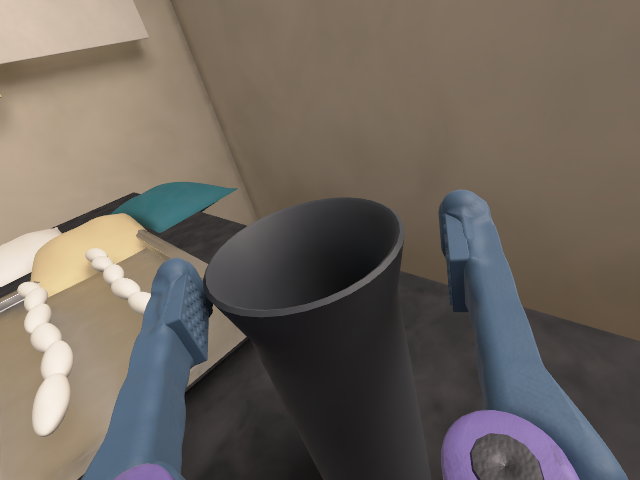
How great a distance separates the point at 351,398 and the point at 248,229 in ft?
0.315

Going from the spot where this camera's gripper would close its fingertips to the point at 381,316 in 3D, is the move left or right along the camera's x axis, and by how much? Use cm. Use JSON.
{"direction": "right", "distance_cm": 2.6}

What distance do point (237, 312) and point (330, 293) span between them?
9.7 cm

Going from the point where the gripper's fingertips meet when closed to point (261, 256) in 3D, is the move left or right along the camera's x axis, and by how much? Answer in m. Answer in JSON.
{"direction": "left", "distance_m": 0.031}

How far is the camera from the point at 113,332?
1.635 feet

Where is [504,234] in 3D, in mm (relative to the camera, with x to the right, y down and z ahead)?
(594, -18, 1026)

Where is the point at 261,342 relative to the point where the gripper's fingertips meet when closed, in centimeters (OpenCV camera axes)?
(-2.1, 3.4, -1.2)

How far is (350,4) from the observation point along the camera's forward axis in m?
0.981

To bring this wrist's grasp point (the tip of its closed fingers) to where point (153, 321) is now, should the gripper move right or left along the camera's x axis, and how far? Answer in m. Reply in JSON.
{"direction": "left", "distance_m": 0.055}

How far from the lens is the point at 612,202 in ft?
2.589

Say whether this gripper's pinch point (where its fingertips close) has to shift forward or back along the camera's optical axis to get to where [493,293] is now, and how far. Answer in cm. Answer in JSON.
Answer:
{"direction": "back", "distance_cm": 5.6}

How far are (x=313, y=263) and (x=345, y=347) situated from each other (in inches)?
2.85

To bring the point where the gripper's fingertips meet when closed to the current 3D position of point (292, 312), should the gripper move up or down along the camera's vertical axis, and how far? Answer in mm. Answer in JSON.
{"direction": "down", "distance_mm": 18}

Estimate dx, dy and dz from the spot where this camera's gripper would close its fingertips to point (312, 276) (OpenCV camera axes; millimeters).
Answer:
(-3, 16, 57)

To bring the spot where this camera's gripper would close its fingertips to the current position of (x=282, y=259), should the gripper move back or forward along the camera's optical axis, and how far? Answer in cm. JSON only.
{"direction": "forward", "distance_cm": 4.6}

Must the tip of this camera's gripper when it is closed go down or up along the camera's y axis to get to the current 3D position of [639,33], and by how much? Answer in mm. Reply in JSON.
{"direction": "up", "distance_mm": 408}

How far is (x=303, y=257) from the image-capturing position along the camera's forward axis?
0.610ft

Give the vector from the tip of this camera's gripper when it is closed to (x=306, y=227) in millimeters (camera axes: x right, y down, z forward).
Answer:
(-6, -13, 46)

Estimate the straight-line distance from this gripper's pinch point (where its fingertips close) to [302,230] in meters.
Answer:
0.048

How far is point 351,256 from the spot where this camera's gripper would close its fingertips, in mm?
48
